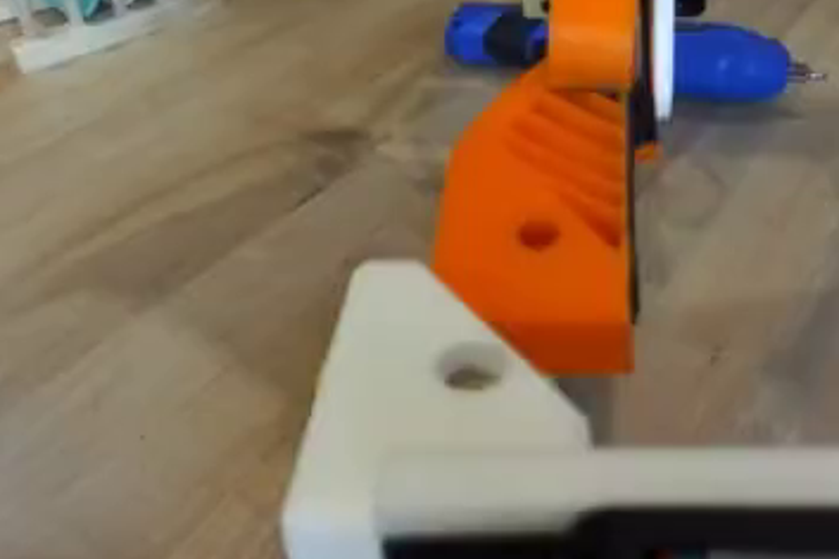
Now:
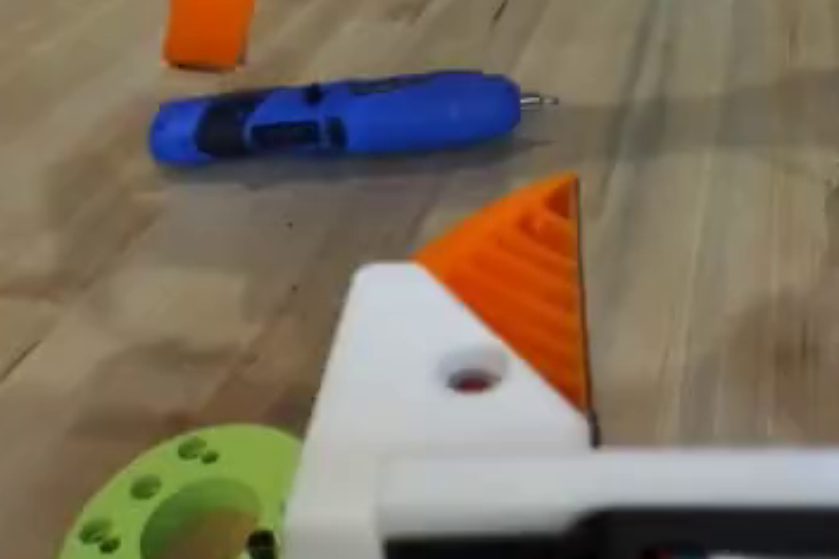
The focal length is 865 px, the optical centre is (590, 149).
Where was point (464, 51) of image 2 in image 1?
[738, 11]
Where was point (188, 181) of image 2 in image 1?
[468, 77]
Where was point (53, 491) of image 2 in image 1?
[323, 307]
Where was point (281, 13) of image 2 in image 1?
out of view
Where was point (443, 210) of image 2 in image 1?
[691, 156]
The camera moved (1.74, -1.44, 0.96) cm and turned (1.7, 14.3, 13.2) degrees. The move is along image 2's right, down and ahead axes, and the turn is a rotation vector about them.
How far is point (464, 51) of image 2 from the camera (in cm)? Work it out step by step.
Same point in image 1: (738, 11)
Lens distortion: small
Corrected for the turn = (738, 11) rotated by (-1.7, -14.3, -13.2) degrees = (490, 33)
Shift in x = 490 - 464 = 26 px
Pixels from centre = 490 - 590 = -100 px
Depth = (focal length * move right - pixels from centre * move ahead) / shift = (865 * 1.74 - (-100) * 0.96) / 26 = (1505.1 - (-96)) / 26 = 1601.1 / 26 = 61.6 cm
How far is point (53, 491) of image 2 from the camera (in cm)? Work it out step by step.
Same point in image 1: (323, 307)
Lens distortion: small
Corrected for the turn = (323, 307) rotated by (-1.7, -14.3, -13.2) degrees = (114, 444)
Shift in x = 114 - 53 = 61 px
Pixels from centre = 114 - 590 = -476 px
Depth = (focal length * move right - pixels from centre * move ahead) / shift = (865 * 1.74 - (-476) * 0.96) / 61 = (1505.1 - (-456.96)) / 61 = 1962.06 / 61 = 32.2 cm
